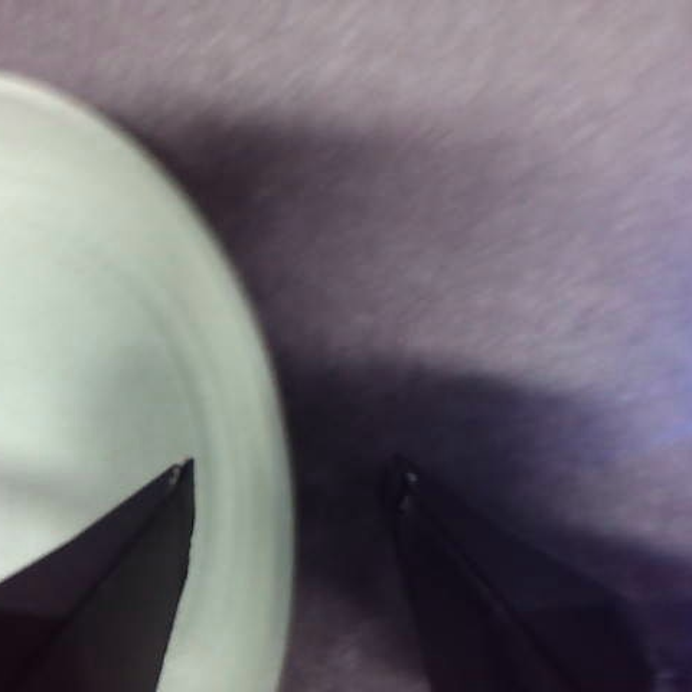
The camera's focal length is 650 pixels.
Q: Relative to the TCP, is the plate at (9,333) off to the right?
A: No
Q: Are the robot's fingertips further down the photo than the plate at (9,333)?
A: Yes.
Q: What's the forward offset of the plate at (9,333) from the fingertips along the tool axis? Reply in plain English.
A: The along-axis distance from the fingertips to the plate at (9,333) works out to 4.2 centimeters.
